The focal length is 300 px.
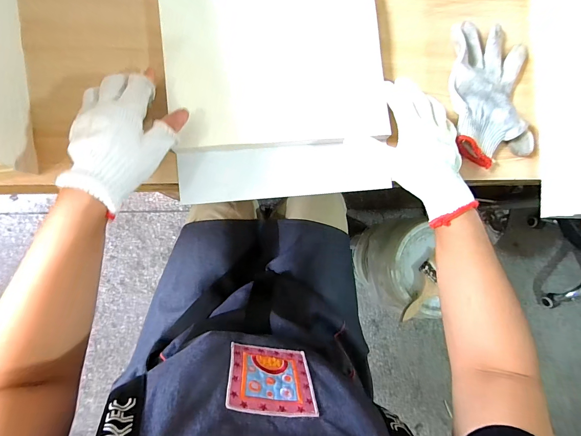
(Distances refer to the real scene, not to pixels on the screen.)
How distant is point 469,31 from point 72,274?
54.9 centimetres

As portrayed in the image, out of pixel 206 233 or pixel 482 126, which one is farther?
pixel 206 233

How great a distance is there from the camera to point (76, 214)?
10.23 inches

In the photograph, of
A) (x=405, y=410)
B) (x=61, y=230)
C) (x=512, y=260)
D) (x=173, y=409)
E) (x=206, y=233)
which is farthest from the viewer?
(x=512, y=260)

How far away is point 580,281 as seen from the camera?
3.946 feet

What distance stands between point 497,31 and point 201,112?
0.408m

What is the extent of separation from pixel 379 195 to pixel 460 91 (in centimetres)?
83.0

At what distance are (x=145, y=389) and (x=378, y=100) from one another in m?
0.395

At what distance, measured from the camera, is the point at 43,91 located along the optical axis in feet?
1.100

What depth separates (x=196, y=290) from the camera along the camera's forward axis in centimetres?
47.7

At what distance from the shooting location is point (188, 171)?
1.148 feet

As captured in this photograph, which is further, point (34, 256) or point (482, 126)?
point (482, 126)

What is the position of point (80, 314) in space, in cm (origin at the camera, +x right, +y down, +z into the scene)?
(-20.6, 9.5, 29.0)

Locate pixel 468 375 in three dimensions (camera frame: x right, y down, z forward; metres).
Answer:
(0.188, 0.167, 0.315)

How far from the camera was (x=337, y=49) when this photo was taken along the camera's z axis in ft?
1.239

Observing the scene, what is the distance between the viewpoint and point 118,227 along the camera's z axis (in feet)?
3.618

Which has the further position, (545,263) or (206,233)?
(545,263)

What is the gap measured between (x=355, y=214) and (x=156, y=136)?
3.373ft

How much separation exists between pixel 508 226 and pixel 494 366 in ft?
4.254

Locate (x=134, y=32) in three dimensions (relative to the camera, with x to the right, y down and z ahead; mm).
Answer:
(-185, -219, 351)

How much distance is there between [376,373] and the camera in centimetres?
118.1

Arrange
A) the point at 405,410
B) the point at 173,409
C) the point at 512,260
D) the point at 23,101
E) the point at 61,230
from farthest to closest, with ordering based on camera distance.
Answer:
the point at 512,260 → the point at 405,410 → the point at 23,101 → the point at 61,230 → the point at 173,409

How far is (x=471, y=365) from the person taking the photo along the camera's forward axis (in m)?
0.314
